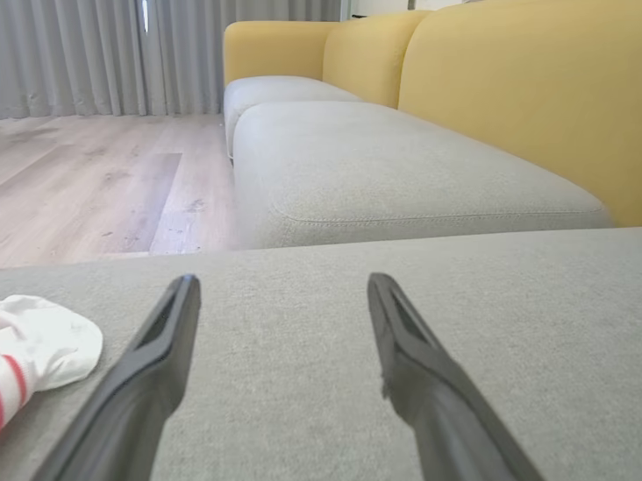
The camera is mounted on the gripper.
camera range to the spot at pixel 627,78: 2.4 ft
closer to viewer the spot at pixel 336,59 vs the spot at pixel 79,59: the spot at pixel 336,59
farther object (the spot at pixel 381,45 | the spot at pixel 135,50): the spot at pixel 135,50
